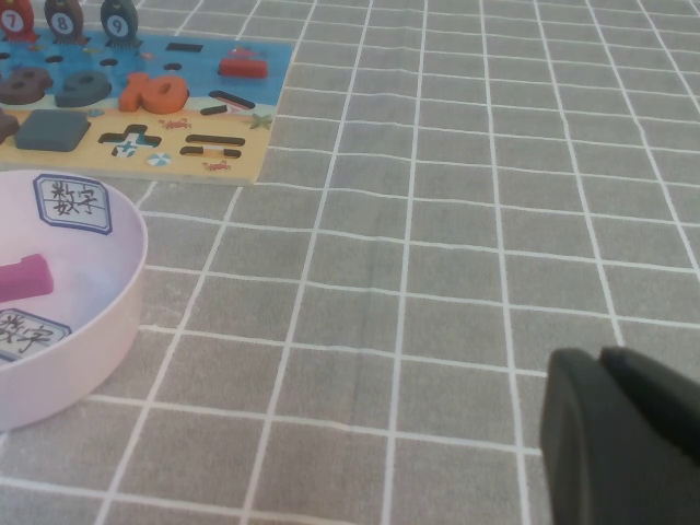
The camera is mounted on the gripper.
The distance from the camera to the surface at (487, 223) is 36.4 cm.
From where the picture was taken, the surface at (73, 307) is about 30.9 cm away.
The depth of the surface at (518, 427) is 26.3 cm.
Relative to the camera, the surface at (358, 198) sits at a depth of 38.2 cm.
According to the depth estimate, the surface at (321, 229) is 36.0 cm from the camera.
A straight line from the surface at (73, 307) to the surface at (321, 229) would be 13.0 cm long.
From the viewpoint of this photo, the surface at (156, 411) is 27.0 cm away.
